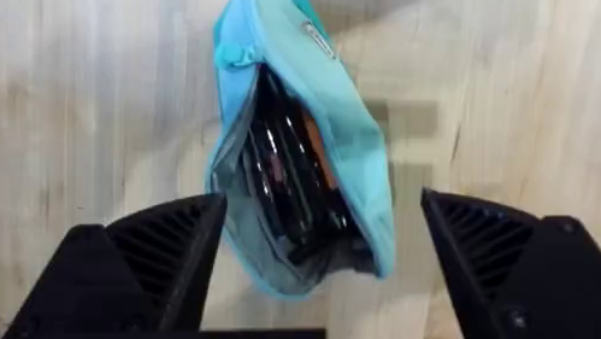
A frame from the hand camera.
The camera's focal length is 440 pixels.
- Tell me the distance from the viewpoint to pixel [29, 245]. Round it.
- 39 cm
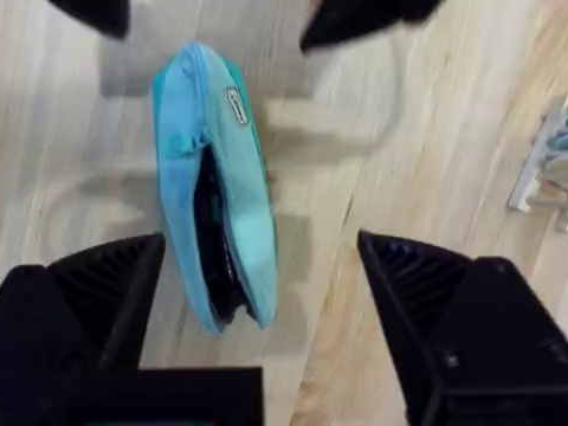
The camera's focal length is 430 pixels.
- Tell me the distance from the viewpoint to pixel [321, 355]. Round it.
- 45 cm
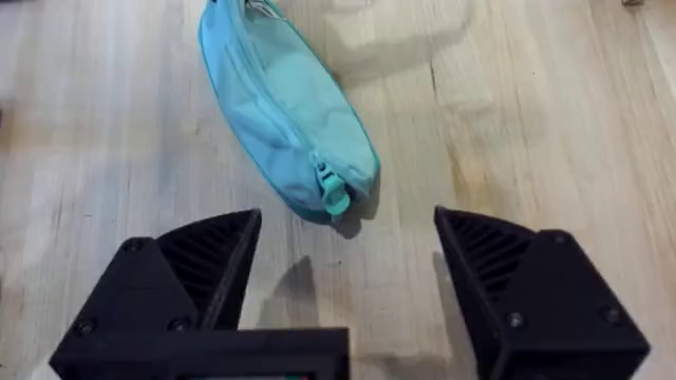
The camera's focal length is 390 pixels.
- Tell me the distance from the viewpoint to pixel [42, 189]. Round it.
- 35 cm
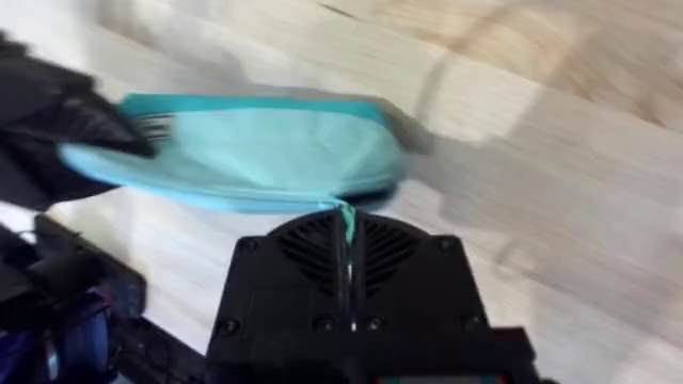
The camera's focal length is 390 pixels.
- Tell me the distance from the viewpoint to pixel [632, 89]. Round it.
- 25 cm
